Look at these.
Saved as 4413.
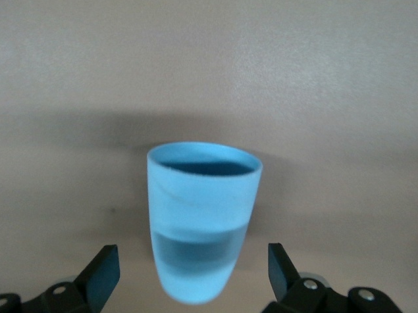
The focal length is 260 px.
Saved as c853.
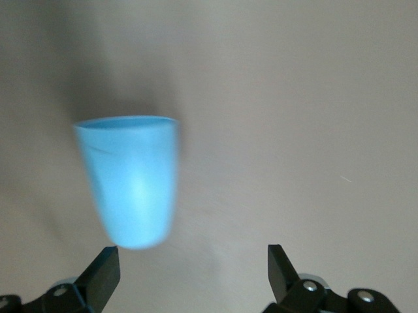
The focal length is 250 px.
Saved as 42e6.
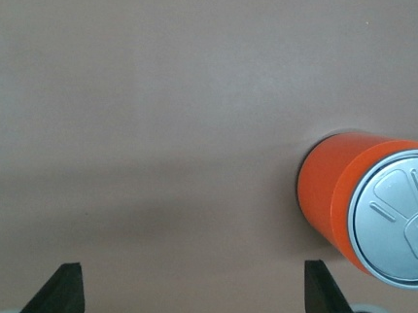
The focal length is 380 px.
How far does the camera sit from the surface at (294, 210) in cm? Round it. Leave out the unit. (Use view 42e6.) 64
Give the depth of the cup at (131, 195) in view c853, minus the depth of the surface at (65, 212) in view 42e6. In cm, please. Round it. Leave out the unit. -42
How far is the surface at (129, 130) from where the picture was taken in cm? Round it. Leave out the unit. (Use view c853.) 19
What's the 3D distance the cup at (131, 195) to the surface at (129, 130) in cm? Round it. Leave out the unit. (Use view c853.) 5
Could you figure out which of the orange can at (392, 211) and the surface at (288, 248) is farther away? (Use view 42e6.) surface at (288, 248)
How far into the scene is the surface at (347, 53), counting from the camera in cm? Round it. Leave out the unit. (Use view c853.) 29
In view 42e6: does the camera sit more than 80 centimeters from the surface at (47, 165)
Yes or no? no
